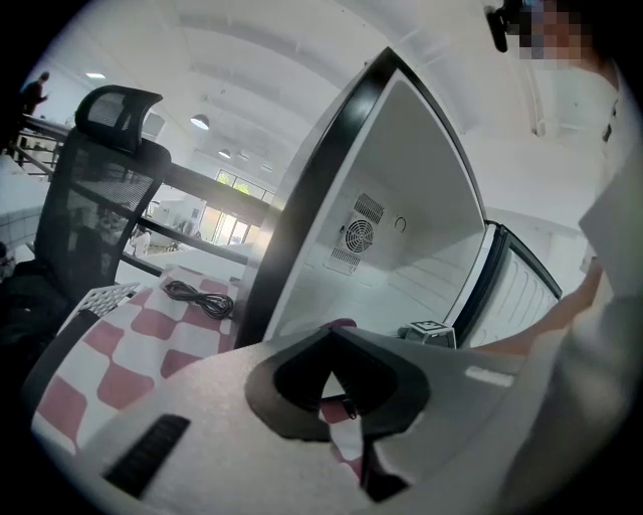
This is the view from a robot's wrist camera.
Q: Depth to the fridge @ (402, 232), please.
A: 42.9 cm.
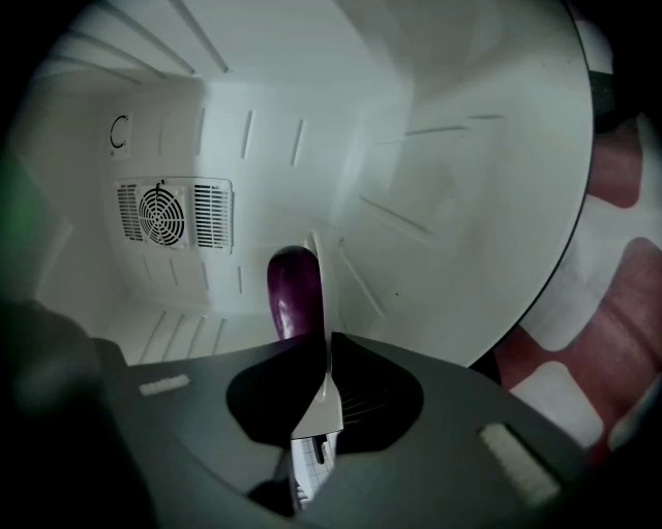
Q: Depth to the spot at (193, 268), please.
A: 20.0 cm.
